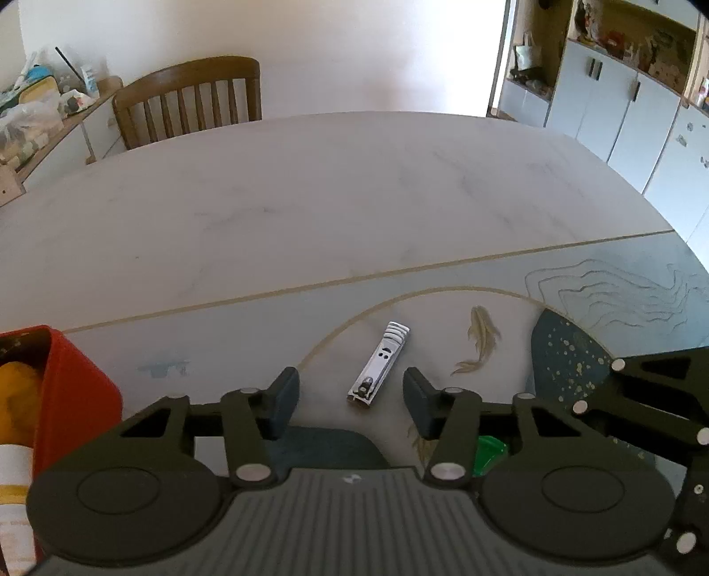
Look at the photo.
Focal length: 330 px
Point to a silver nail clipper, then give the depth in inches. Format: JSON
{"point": [379, 364], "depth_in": 6.7}
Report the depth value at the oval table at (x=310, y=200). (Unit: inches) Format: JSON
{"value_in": 10.7}
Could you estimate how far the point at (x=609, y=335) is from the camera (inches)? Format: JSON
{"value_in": 7.5}
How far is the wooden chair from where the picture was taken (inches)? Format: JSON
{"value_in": 28.1}
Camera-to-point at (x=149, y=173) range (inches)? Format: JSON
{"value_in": 12.3}
